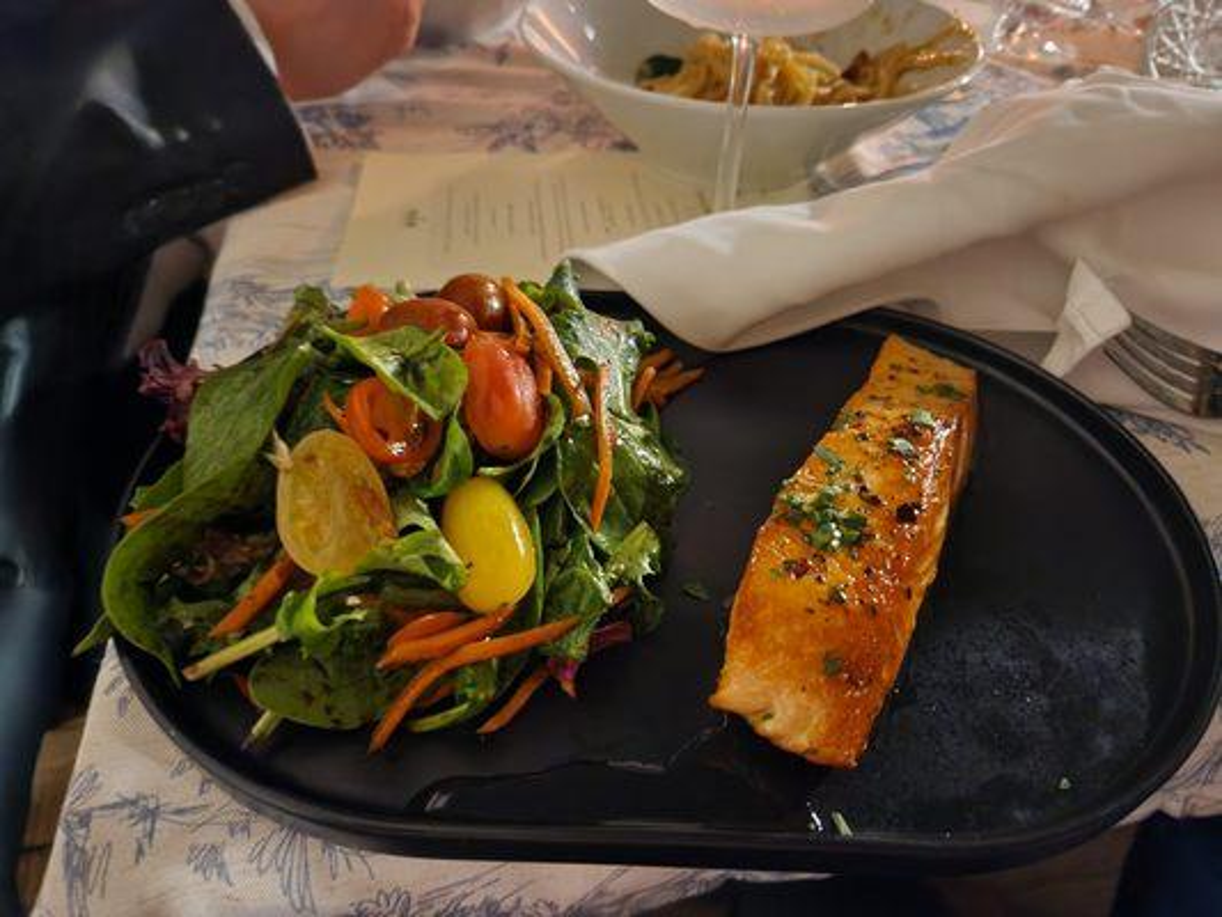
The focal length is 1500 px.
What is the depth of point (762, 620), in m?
0.403
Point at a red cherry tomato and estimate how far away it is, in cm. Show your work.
Location: (500, 397)
Endpoints: (484, 333), (517, 459)
Apparent size = sqrt((517 - 484)**2 + (459 - 333)**2) = 130 px
Actual size ~ 3.6 cm
Distance from the camera = focal length * actual size / apparent size = 1500 * 3.6 / 130 = 41.5 cm
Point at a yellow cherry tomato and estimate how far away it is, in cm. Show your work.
Location: (331, 503)
Endpoints: (322, 429), (340, 571)
Apparent size = sqrt((340 - 322)**2 + (571 - 429)**2) = 143 px
Actual size ~ 3.8 cm
Distance from the camera = focal length * actual size / apparent size = 1500 * 3.8 / 143 = 39.9 cm
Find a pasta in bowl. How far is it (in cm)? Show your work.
Location: (805, 69)
Endpoints: (638, 81), (970, 58)
Apparent size = sqrt((970 - 638)**2 + (81 - 58)**2) = 333 px
Actual size ~ 13.7 cm
Distance from the camera = focal length * actual size / apparent size = 1500 * 13.7 / 333 = 61.7 cm
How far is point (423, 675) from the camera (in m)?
0.391
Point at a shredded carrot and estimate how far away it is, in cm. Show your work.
Location: (457, 661)
Endpoints: (370, 739), (576, 617)
Apparent size = sqrt((576 - 370)**2 + (739 - 617)**2) = 239 px
Actual size ~ 6.2 cm
Distance from the camera = focal length * actual size / apparent size = 1500 * 6.2 / 239 = 38.9 cm
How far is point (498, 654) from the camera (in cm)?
39.6
